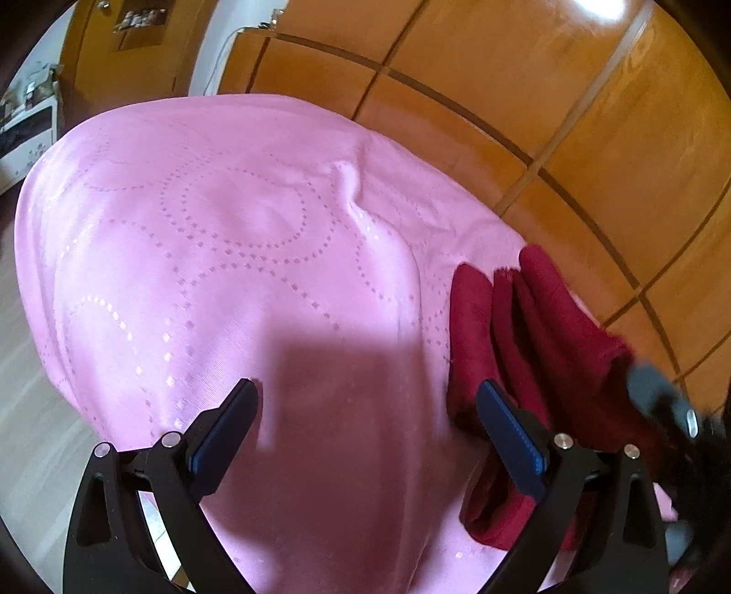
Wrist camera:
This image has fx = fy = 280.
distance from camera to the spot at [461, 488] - 12.0 cm
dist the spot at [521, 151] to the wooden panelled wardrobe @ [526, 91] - 13.2 cm
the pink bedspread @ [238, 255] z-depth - 14.0 cm
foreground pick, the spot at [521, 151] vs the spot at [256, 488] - the spot at [256, 488]
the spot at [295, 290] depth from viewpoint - 14.9 cm
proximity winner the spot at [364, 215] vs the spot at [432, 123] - the spot at [364, 215]
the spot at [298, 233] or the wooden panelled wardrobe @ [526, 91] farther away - the wooden panelled wardrobe @ [526, 91]
